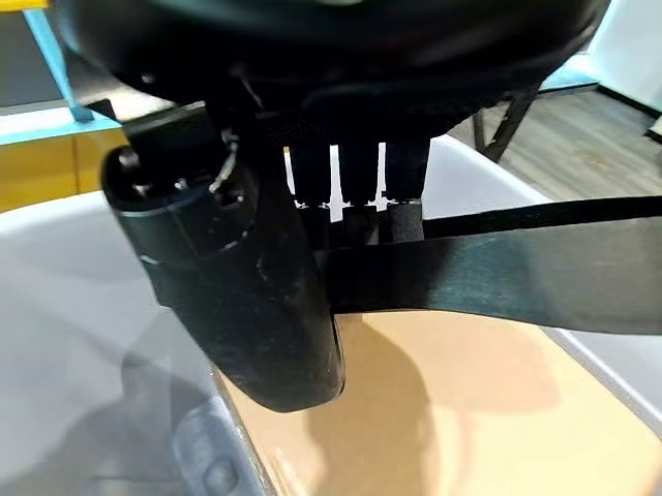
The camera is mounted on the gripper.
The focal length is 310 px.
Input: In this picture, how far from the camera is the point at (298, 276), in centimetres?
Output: The distance from the camera to the point at (298, 276) is 8 centimetres.
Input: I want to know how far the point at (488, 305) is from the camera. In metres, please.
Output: Looking through the camera, the point at (488, 305) is about 0.08 metres away.
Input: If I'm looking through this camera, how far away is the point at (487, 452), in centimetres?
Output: The point at (487, 452) lies at roughly 20 centimetres from the camera.
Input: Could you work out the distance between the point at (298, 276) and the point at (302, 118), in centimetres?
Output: As the crow flies, the point at (298, 276) to the point at (302, 118) is 4 centimetres.
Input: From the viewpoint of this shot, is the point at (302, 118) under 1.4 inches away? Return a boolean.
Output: False
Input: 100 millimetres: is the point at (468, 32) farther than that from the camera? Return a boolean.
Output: False
